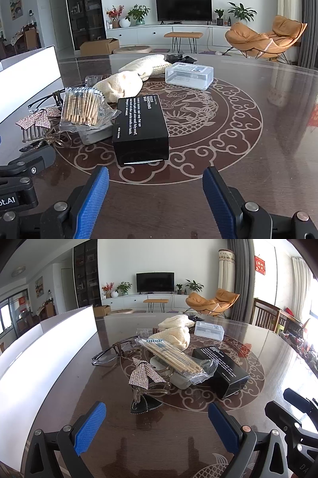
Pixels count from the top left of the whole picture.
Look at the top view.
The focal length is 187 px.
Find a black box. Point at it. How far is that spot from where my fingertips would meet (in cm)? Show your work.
Where the fingertips would meet: pixel (155, 172), depth ≈ 12.9 cm
Black box: pixel (141, 125), depth ≈ 19.0 cm
Ahead = object depth − fingertip depth = 19.0 − 12.9 = 6.1 cm
Right of the fingertips ≈ -1.3 cm
Down from the fingertips ≈ -3.1 cm
Distance = √(ahead² + right² + down²) = √(6.1² + (-1.3)² + (-3.1)²) = 7.0 cm
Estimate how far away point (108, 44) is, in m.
2.724
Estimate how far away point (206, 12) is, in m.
2.443
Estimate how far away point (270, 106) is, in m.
0.282
